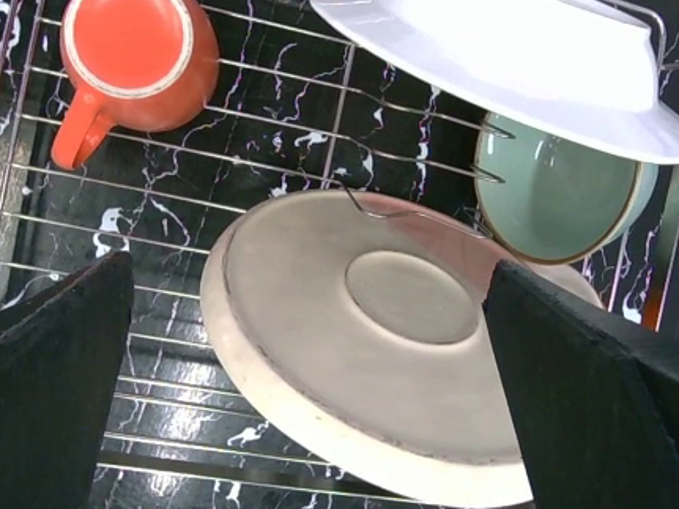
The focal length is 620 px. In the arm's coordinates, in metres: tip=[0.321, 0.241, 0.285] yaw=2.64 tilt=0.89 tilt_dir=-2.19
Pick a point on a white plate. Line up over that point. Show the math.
White plate: at (492, 33)
Where the gripper would land: (262, 234)
Gap right in the image ≈ 0.090 m
Gap up in the image ≈ 0.086 m
Image right, in the arm's axes = (cos(yaw), sin(yaw)) = (cos(2.64), sin(2.64)) = (-0.877, 0.481)
Image up, in the arm's axes = (-sin(yaw), cos(yaw)) = (-0.481, -0.877)
Move = gap right × image right + gap up × image up = 0.090 × (-0.877, 0.481) + 0.086 × (-0.481, -0.877) = (-0.120, -0.032) m
Target = tip + move = (0.321, 0.241) + (-0.120, -0.032) = (0.201, 0.209) m
Distance to move = √((-0.120)² + (-0.032)²) = 0.124 m
Lined up before moving (within 0.02 m)? 0.124 ≥ 0.02, so no
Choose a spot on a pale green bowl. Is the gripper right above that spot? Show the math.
Pale green bowl: at (569, 196)
Where the gripper would land: (262, 234)
Gap right in the image ≈ 0.185 m
Gap up in the image ≈ 0.019 m
Image right, in the arm's axes = (cos(yaw), sin(yaw)) = (cos(2.64), sin(2.64)) = (-0.877, 0.481)
Image up, in the arm's axes = (-sin(yaw), cos(yaw)) = (-0.481, -0.877)
Move = gap right × image right + gap up × image up = 0.185 × (-0.877, 0.481) + 0.019 × (-0.481, -0.877) = (-0.171, 0.072) m
Target = tip + move = (0.321, 0.241) + (-0.171, 0.072) = (0.150, 0.313) m
Distance to move = √((-0.171)² + 0.072²) = 0.186 m
Lined up (within 0.02 m)? 0.186 ≥ 0.02, so no
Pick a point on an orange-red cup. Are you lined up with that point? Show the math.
Orange-red cup: at (139, 44)
Where the gripper would land: (262, 234)
Gap right in the image ≈ -0.057 m
Gap up in the image ≈ 0.089 m
Image right, in the arm's axes = (cos(yaw), sin(yaw)) = (cos(2.64), sin(2.64)) = (-0.877, 0.481)
Image up, in the arm's axes = (-sin(yaw), cos(yaw)) = (-0.481, -0.877)
Move = gap right × image right + gap up × image up = -0.057 × (-0.877, 0.481) + 0.089 × (-0.481, -0.877) = (0.007, -0.105) m
Target = tip + move = (0.321, 0.241) + (0.007, -0.105) = (0.328, 0.136) m
Distance to move = √(0.007² + (-0.105)²) = 0.105 m
Lined up (within 0.02 m)? 0.105 ≥ 0.02, so no
